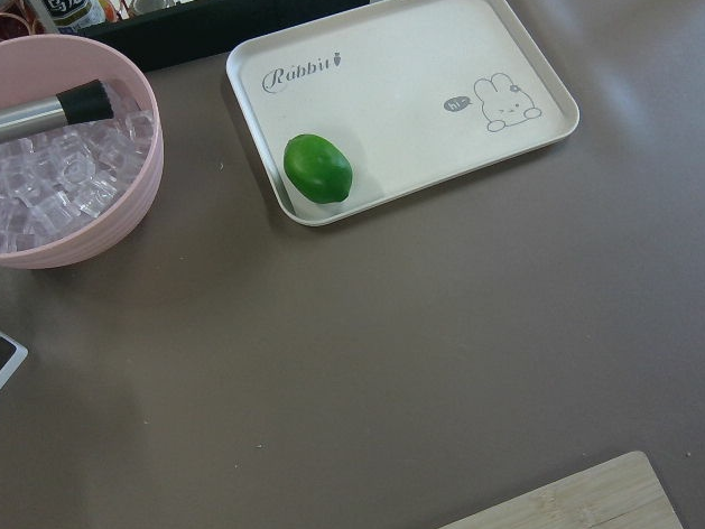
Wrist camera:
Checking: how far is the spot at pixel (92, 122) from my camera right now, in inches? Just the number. 16.9
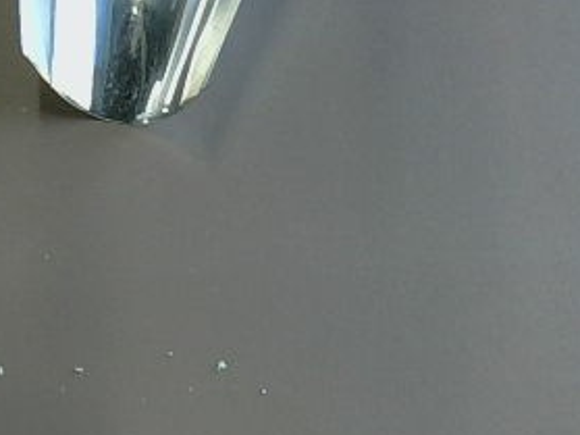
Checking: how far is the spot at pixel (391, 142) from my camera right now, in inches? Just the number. 14.0
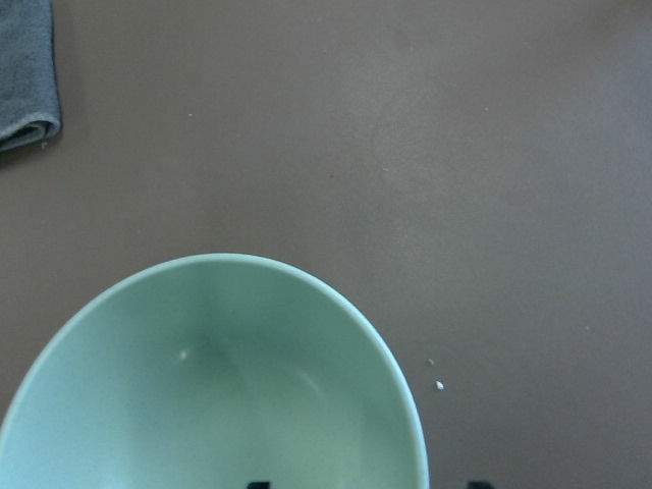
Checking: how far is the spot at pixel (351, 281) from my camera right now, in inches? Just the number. 8.3
